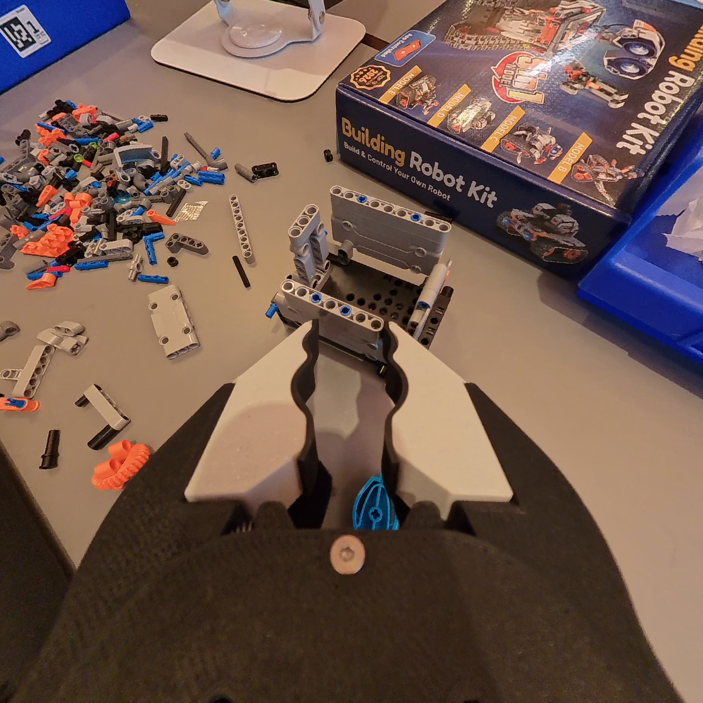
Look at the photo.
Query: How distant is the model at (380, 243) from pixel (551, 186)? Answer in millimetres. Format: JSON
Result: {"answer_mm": 112}
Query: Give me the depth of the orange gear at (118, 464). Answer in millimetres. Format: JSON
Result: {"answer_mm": 177}
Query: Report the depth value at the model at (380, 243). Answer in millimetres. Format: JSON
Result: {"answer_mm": 177}
